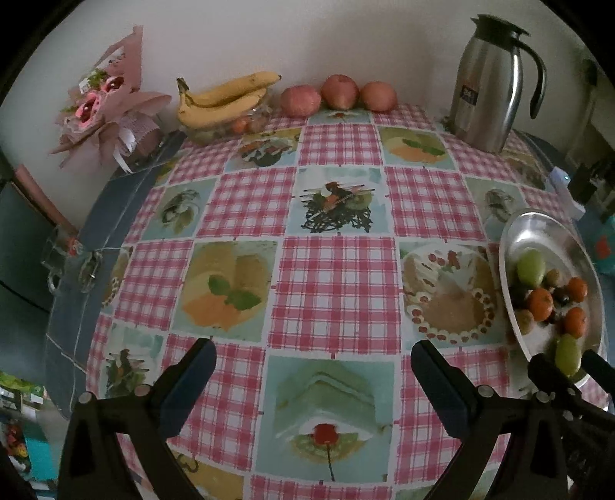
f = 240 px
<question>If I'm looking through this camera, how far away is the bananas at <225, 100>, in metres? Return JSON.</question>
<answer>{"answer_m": 0.358}</answer>
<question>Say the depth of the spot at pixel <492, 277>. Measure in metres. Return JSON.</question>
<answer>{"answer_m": 0.210}</answer>
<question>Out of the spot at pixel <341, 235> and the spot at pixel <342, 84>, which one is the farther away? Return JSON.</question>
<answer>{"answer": "spot at pixel <342, 84>"}</answer>
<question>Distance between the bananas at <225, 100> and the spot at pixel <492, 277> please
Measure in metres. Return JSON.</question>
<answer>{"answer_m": 0.532}</answer>
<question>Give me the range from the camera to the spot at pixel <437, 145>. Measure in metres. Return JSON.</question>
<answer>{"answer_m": 0.314}</answer>
